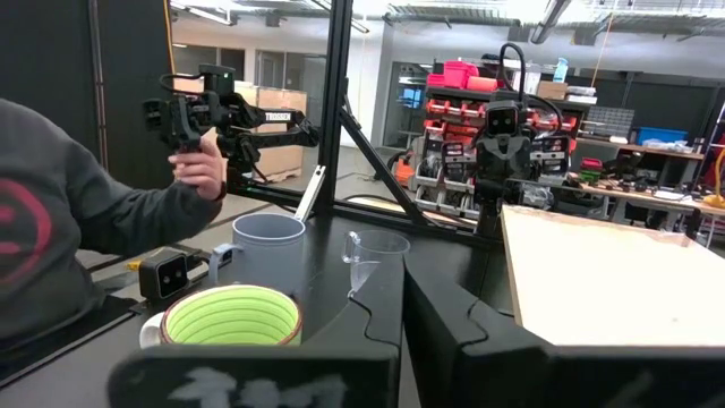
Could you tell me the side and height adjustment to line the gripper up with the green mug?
Left: 0.110 metres and down: 0.123 metres
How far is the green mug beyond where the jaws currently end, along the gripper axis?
~0.135 metres
